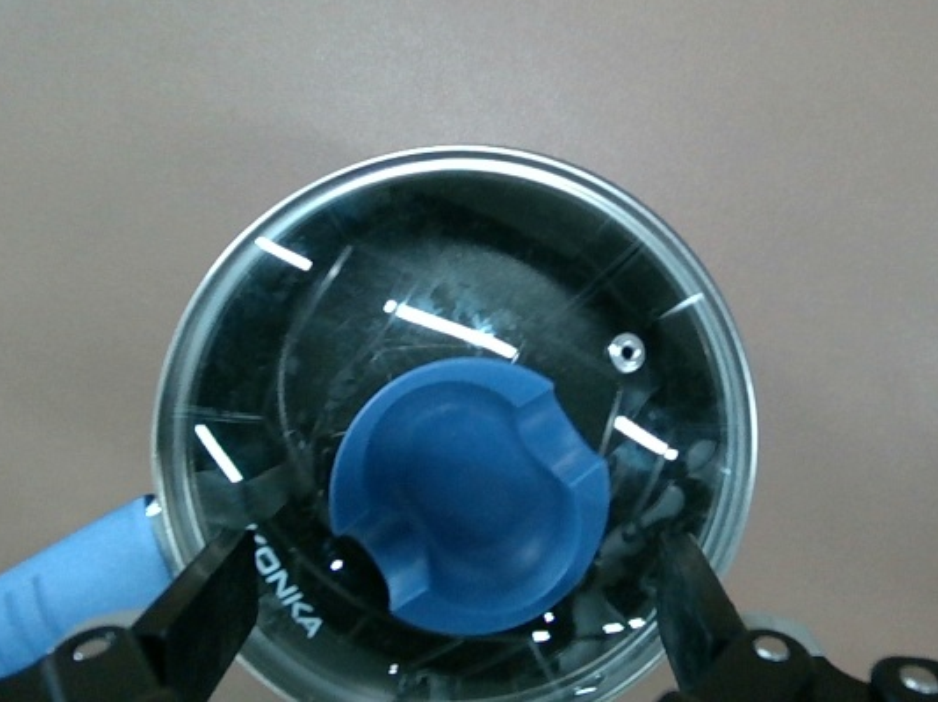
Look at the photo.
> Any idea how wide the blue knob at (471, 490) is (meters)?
0.052 m
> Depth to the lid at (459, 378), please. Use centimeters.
14.4 cm
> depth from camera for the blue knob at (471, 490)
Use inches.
6.0 in
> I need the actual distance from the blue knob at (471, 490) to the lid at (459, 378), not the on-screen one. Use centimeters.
2.8 cm
